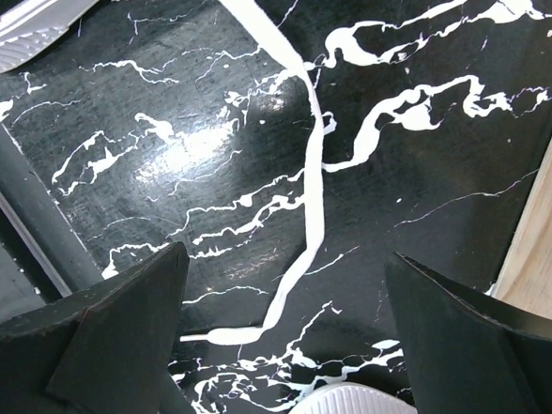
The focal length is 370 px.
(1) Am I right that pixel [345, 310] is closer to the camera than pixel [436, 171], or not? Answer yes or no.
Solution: No.
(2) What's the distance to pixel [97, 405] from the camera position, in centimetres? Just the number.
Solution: 8.2
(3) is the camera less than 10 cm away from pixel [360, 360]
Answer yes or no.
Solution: No.
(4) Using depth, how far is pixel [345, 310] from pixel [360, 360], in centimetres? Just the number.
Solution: 4.0
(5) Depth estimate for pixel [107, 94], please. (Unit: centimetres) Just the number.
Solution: 18.9
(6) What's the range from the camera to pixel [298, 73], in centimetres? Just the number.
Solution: 17.8
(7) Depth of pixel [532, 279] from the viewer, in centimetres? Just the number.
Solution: 17.7
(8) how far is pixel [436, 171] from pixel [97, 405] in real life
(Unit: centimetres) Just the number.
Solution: 17.5
